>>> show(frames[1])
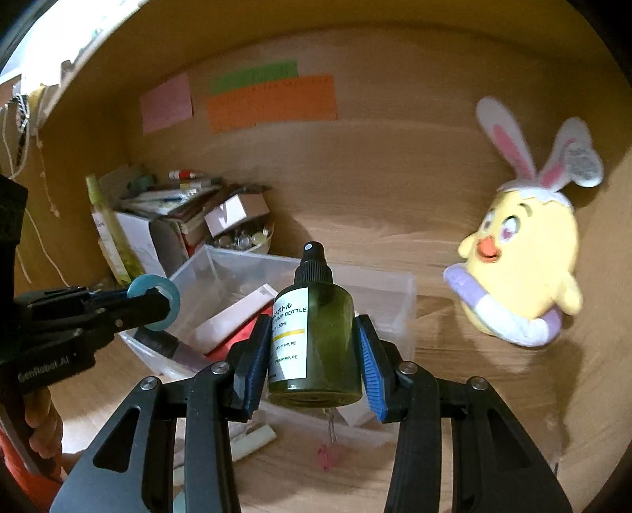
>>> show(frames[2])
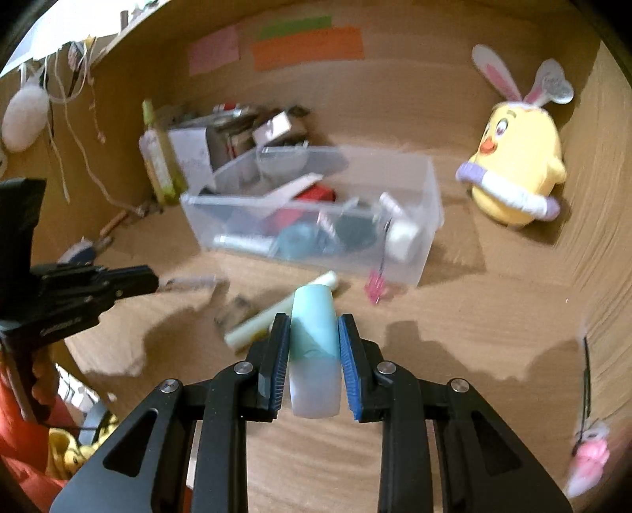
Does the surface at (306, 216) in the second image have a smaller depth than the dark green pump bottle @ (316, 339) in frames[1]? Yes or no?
No

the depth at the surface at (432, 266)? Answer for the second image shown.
About 22.8 cm

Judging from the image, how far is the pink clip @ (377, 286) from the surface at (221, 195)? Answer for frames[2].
About 22.2 cm

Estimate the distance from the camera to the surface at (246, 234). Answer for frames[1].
About 34.4 cm

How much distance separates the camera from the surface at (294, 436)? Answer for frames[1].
About 17.6 cm

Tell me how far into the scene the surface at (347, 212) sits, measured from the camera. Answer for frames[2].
About 18.0 cm

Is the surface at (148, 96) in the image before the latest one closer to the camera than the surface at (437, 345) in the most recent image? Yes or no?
No

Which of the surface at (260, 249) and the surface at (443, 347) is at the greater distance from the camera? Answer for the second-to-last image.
The surface at (260, 249)

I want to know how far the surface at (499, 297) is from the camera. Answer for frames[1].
About 18.0 cm

